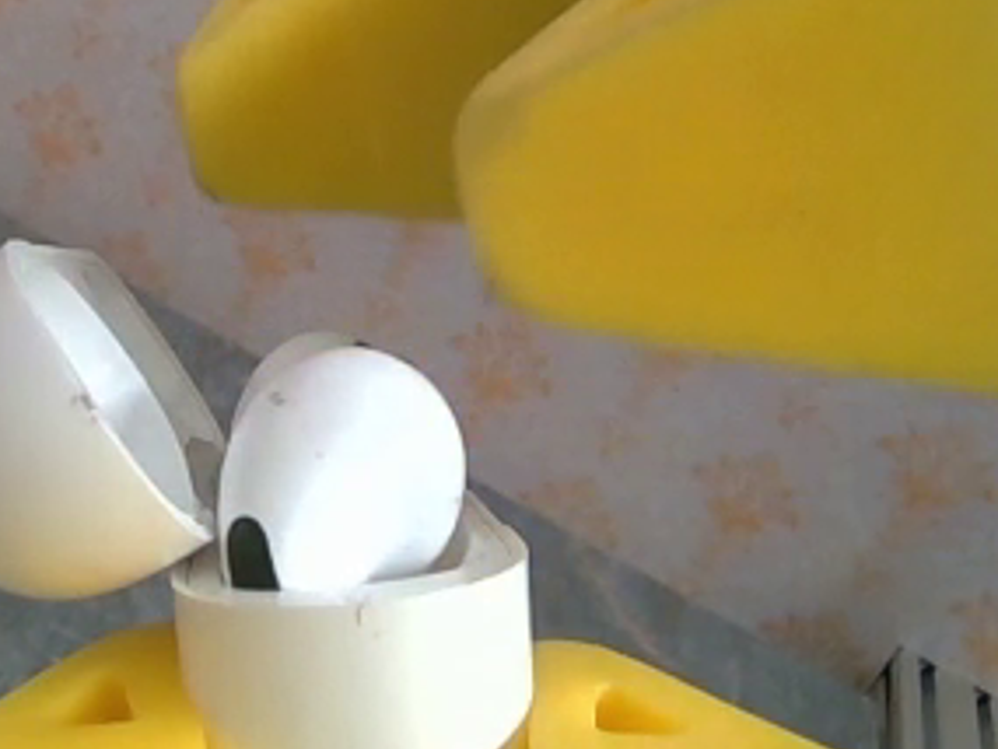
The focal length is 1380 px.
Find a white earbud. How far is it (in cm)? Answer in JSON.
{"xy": [344, 463], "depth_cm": 7.9}
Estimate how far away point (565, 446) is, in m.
0.731
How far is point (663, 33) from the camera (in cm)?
7.9
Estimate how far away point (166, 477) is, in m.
0.076
